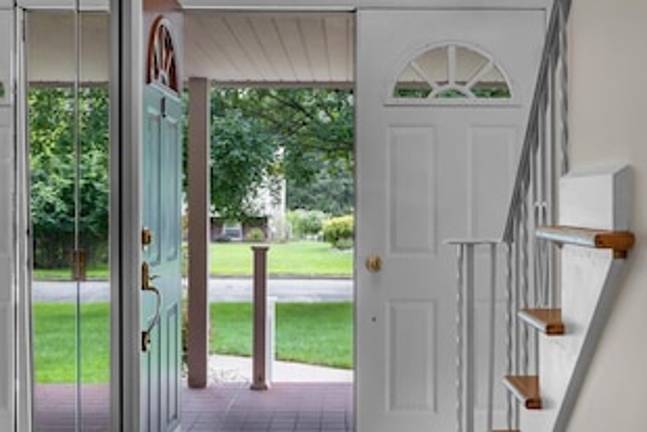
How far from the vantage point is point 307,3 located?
4.47 meters

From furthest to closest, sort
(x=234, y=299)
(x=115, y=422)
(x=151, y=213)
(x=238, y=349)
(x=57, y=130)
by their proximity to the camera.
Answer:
(x=234, y=299), (x=238, y=349), (x=151, y=213), (x=115, y=422), (x=57, y=130)

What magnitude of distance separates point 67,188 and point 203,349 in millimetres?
4599

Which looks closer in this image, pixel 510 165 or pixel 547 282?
pixel 547 282

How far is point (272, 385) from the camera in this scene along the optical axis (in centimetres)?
699

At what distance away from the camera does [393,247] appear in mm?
4450

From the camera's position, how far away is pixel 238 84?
7.52 meters

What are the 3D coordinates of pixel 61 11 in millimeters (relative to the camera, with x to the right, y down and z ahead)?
(-626, -490, 2280)

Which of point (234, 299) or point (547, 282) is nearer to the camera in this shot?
point (547, 282)

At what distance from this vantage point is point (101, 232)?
103 inches

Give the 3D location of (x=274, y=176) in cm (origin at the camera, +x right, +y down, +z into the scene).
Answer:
(-67, -54, 1290)

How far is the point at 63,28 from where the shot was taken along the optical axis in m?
2.30

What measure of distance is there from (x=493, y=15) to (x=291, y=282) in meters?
9.27

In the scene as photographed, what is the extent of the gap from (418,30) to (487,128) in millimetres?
569

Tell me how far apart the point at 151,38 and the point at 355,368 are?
1798mm

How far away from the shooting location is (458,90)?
4.47 m

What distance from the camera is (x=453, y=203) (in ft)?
14.6

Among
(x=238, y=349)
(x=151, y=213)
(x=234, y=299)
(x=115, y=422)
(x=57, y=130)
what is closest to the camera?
(x=57, y=130)

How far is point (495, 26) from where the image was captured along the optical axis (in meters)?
4.41

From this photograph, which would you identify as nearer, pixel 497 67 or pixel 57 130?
pixel 57 130

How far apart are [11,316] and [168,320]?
7.81 ft

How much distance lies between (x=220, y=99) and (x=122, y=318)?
1032 centimetres

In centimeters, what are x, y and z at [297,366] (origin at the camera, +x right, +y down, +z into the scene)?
(-24, 138, 864)
